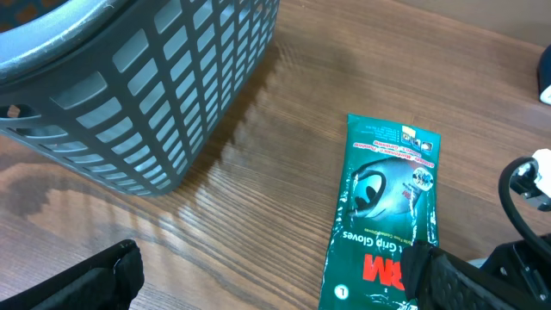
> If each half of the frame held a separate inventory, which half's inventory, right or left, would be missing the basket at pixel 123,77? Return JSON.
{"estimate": "right"}
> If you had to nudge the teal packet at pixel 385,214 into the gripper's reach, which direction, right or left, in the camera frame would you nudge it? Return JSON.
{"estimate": "left"}
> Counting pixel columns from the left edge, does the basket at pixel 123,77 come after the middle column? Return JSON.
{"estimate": "no"}
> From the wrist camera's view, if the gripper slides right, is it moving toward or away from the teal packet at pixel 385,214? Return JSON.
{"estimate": "toward"}
